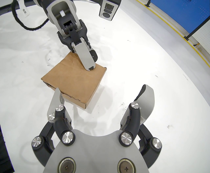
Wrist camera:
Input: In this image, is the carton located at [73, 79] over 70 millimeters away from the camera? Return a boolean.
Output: true
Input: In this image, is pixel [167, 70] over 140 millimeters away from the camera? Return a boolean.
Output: true
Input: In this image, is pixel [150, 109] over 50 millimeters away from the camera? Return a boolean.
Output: true
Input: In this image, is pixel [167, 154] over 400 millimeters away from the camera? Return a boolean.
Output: false
